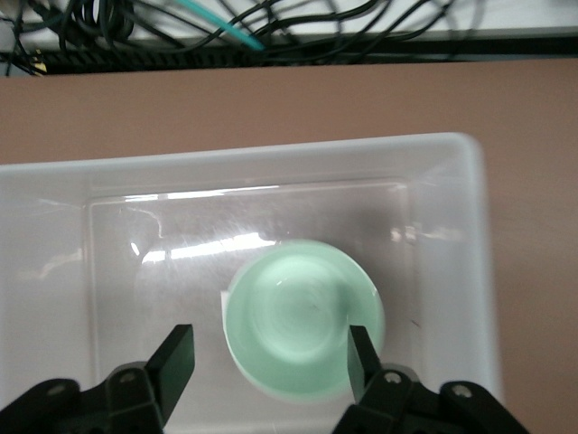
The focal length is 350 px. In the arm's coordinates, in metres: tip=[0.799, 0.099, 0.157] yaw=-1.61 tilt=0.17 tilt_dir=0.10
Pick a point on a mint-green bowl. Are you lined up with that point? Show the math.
Mint-green bowl: pixel (295, 298)
Where the gripper would land: (284, 303)
Error right in the image ~ 0.010 m
Error up in the image ~ 0.004 m
Image right, in the arm's axes = (cos(yaw), sin(yaw)) = (cos(-1.61), sin(-1.61)) = (-0.039, -0.999)
Image up, in the arm's axes = (-sin(yaw), cos(yaw)) = (0.999, -0.039)
Move = error right * image right + error up * image up = 0.010 * (-0.039, -0.999) + 0.004 * (0.999, -0.039) = (0.004, -0.010) m
Goal = tip + move = (0.799, 0.099) + (0.004, -0.010) = (0.803, 0.089) m
Distance to move = sqrt(0.004**2 + (-0.010)**2) = 0.011 m
Lined up (within 0.02 m)? 0.011 < 0.02, so yes
